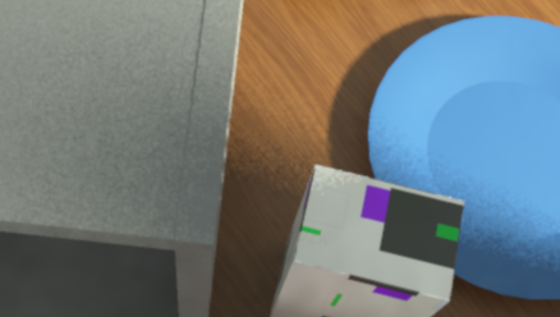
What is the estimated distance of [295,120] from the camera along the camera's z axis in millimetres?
682

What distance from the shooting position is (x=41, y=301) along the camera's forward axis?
23.40 inches

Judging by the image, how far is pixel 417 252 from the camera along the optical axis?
484 mm

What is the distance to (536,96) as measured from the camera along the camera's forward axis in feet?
2.317

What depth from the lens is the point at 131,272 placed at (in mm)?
608

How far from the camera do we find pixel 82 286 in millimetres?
601

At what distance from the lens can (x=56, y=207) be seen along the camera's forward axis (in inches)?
12.39

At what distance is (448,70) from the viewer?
70.1 cm

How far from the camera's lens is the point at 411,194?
0.496 metres
